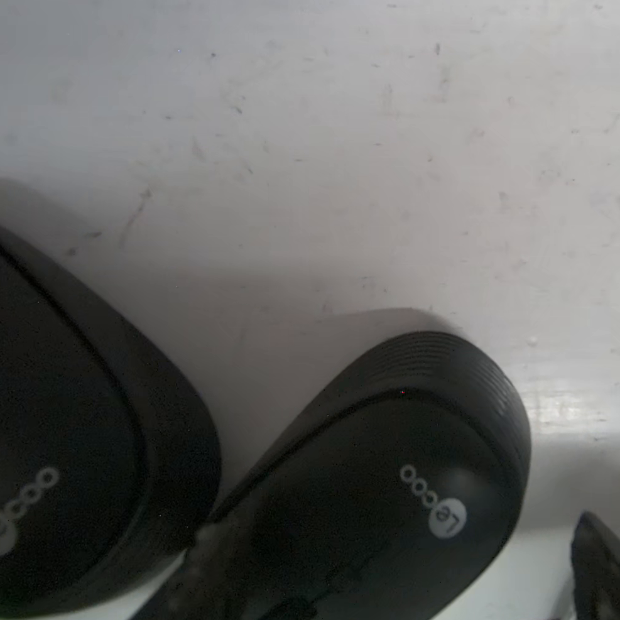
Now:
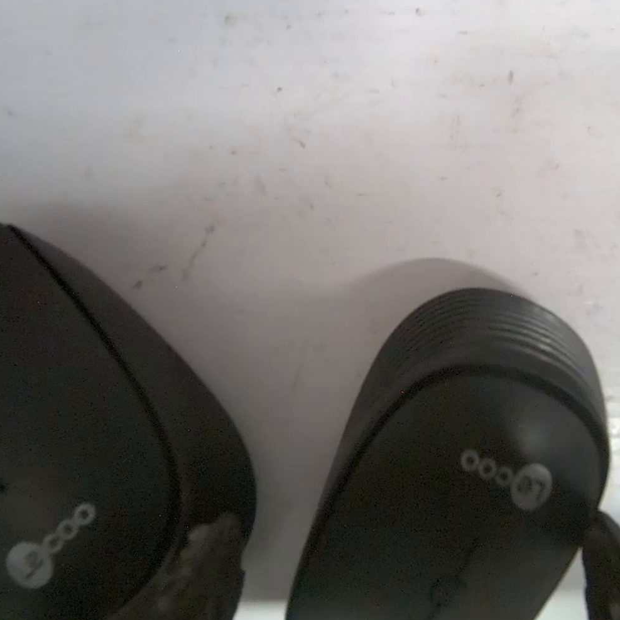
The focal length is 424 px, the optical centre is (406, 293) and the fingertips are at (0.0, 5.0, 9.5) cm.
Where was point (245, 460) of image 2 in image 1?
[209, 423]
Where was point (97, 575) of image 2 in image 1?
[67, 538]
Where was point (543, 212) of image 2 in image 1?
[471, 176]
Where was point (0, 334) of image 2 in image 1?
out of view
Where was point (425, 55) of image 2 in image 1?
[357, 26]
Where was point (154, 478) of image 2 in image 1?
[121, 443]
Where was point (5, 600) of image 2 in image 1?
out of view
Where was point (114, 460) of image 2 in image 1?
[76, 425]
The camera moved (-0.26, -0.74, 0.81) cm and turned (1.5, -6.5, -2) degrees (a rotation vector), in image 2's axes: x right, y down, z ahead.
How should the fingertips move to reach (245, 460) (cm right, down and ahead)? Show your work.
Same point in image 1: (209, 423)
Lens distortion: small
Without the rotation = (209, 423) rotated by (-1.5, 6.5, 2) degrees = (259, 423)
Disparity in y = 423 - 460 = -37 px
Pixels from centre = 423 - 293 = 130 px
Depth = (focal length × move down - pixels from centre × move ahead) / disparity = (424 × (-0.74) - 130 × 0.81) / (-37) = (-313.76 - 105.3) / (-37) = -419.06 / (-37) = 11.3 cm
Right of the camera ≈ -4.3 cm
Down from the camera ≈ 4.2 cm
Offset = (right, down, depth) - fingertips = (-4.3, 4.2, 11.3) - (0.0, 5.0, 9.5) = (-4.3, -0.8, 1.8) cm
Between the fingers? no
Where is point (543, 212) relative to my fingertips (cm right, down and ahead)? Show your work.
Same point in image 1: (471, 176)
Lens distortion: small, but non-square pixels can throw off triangulation
Depth by eye ≈ 11.2 cm
Right of the camera = (x - centre x) × depth / focal length = (543 - 406) × 11.2 / 424 = 3.6 cm
Down from the camera = (y - centre y) × depth / focal length = (212 - 293) × 11.2 / 424 = -2.1 cm
Offset = (right, down, depth) - fingertips = (3.6, -2.1, 11.2) - (0.0, 5.0, 9.5) = (3.6, -7.1, 1.7) cm
Between the fingers? no
